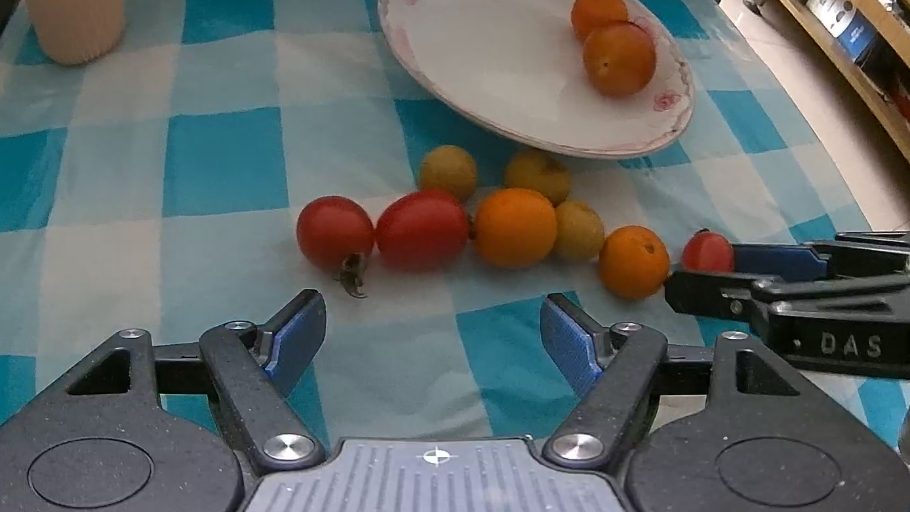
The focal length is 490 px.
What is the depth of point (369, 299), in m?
0.181
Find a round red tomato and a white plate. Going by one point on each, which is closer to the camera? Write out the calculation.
Round red tomato: pixel (424, 230), depth ≈ 17.9 cm
White plate: pixel (475, 17), depth ≈ 28.1 cm
Depths: 17.9 < 28.1
Closer to the camera: round red tomato
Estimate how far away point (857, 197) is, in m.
0.785
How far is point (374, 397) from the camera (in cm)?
16.0
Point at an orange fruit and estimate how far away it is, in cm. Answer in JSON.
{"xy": [632, 262], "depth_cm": 18.8}
